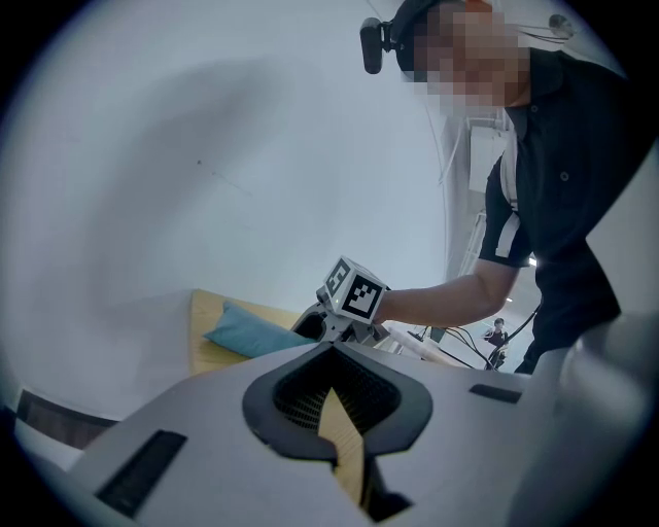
The camera sees the point at column 472, row 243 at a depth of 253.5cm.
Of the pair the point at column 399, row 301 and the point at column 434, row 241, the one farther out is the point at column 434, row 241.
When the point at column 418, row 352 and the point at column 415, row 318 are compared by distance to the camera, the closer is the point at column 415, row 318.
distance from the point at column 399, row 301 to the point at column 236, row 170 is roughly 42.9cm
The distance from the point at column 434, row 241 to the point at column 415, row 318 is 157.2cm.
The z-distance from the camera to the point at column 244, row 283 is 38.1cm.
